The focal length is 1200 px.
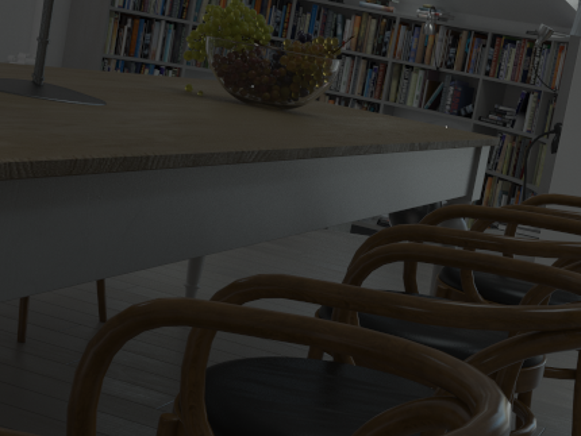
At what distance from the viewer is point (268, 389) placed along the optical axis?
1724 mm

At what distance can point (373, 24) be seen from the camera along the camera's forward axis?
1061cm

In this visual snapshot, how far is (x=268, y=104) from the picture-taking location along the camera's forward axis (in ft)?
10.0

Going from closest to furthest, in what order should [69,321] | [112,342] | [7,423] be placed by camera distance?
1. [112,342]
2. [7,423]
3. [69,321]

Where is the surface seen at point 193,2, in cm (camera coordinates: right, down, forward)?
(-82, -184, 1029)

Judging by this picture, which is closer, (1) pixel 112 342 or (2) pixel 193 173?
(1) pixel 112 342

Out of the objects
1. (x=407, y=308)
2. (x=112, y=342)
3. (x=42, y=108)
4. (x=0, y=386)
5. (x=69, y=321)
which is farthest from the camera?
(x=69, y=321)

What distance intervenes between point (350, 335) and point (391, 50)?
951cm

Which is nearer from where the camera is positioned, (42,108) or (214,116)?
(42,108)

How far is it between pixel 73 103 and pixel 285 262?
3202 mm

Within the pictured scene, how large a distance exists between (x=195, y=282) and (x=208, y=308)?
2.86m

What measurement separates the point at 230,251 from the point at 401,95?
5.48 metres

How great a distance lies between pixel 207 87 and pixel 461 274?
1.11m

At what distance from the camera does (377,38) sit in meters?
10.6

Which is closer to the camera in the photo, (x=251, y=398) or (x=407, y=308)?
(x=407, y=308)

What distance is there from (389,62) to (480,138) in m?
7.13

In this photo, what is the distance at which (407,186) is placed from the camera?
304 cm

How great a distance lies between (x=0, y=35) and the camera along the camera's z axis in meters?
9.19

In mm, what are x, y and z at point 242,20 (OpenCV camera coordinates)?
(-122, -509, 3104)

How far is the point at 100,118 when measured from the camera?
204cm

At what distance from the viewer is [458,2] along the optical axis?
1045cm

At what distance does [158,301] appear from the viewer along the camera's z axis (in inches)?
50.8

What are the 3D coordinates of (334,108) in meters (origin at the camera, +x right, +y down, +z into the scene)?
(0.14, -0.34, 3.71)
